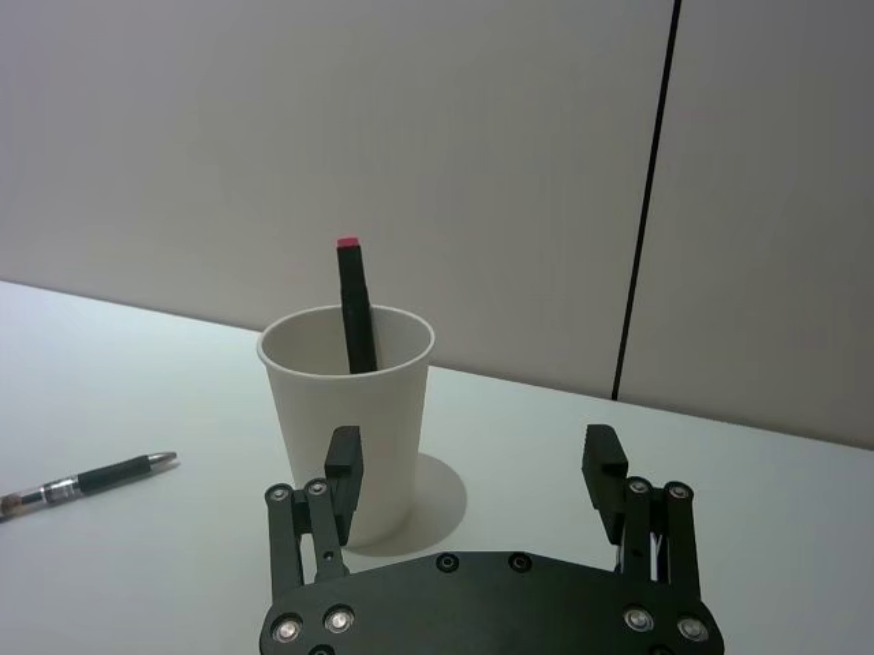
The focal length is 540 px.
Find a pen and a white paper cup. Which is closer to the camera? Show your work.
Pen: pixel (71, 487), depth ≈ 31.9 cm
White paper cup: pixel (320, 399), depth ≈ 24.1 cm
Depths: 24.1 < 31.9
Closer to the camera: white paper cup
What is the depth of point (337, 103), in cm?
42.9
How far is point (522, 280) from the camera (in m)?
0.435
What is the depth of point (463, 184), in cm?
42.0
